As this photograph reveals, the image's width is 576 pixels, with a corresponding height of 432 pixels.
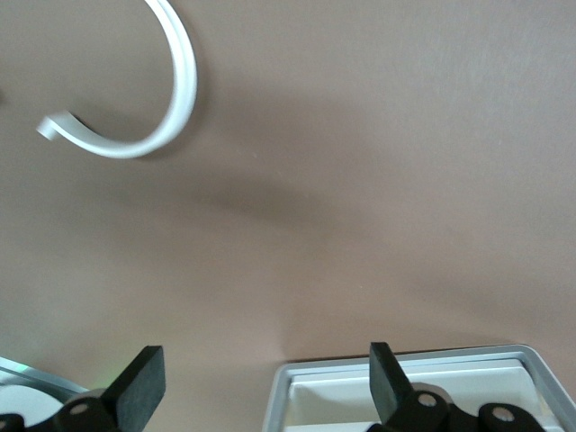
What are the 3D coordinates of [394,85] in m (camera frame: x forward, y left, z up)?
(0.289, -0.087, 0.112)

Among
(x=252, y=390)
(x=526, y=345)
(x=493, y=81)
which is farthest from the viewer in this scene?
(x=252, y=390)

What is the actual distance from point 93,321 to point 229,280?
214 mm

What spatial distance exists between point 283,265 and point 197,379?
226mm

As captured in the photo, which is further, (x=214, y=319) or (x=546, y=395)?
(x=214, y=319)

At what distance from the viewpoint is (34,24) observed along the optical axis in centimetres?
31.7

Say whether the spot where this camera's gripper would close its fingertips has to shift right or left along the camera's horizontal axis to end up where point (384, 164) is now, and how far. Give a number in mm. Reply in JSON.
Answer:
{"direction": "right", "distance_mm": 96}

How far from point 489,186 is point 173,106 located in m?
0.29

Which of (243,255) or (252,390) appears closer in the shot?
(243,255)

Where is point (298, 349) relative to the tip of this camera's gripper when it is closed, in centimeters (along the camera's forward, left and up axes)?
(25.8, -1.9, -9.5)

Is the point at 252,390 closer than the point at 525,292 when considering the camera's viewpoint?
No

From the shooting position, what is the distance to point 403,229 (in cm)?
33.9

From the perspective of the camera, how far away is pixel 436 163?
1.013ft

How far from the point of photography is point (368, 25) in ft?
0.90

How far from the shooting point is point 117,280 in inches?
16.69

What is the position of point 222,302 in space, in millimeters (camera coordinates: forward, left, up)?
(412, 80, -98)

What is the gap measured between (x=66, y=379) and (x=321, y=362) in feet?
1.29

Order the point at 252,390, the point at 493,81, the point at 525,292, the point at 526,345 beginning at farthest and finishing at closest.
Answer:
the point at 252,390, the point at 526,345, the point at 525,292, the point at 493,81

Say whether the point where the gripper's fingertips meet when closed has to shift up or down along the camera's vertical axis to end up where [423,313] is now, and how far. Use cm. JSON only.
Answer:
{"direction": "down", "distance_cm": 3.8}

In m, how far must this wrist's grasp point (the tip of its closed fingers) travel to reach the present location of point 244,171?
0.21

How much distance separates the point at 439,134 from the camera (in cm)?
29.9

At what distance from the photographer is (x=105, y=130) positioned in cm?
34.7

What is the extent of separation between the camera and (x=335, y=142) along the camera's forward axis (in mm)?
316

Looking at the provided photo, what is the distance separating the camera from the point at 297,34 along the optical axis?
0.28m

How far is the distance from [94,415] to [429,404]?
9.7 centimetres

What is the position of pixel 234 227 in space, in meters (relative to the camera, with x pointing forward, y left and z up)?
(0.368, 0.059, -0.008)

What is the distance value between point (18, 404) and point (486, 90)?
69.9 centimetres
